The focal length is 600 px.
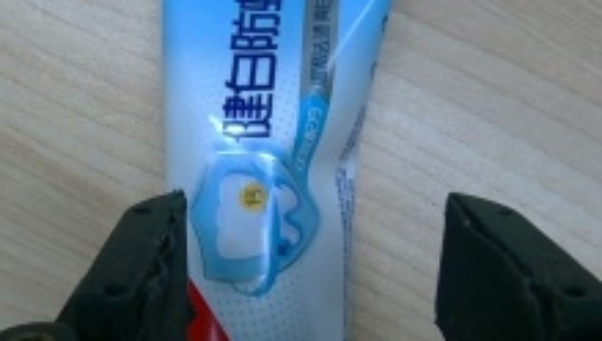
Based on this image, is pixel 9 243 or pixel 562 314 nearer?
pixel 562 314

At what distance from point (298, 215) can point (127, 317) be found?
0.059m

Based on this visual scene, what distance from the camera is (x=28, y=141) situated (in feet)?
0.472

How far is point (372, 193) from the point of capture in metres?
0.150

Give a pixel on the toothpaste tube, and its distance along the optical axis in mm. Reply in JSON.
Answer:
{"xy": [279, 213], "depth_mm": 121}

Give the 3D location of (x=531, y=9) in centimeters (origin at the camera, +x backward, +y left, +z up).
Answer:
(-15.6, -5.8, 4.0)

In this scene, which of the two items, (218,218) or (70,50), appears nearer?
(218,218)

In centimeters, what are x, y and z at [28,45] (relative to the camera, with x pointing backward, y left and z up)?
(-14.5, 6.7, 3.1)

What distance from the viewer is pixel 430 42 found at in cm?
15.3

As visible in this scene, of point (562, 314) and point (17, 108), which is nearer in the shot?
point (562, 314)

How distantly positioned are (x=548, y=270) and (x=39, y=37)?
0.126 m

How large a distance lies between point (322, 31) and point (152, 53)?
44 millimetres

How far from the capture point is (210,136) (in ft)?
0.405

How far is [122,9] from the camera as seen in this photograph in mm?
147

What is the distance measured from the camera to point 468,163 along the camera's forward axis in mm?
153

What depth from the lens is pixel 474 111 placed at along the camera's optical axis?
0.503ft

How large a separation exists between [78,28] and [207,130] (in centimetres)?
5.0

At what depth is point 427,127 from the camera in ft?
0.500
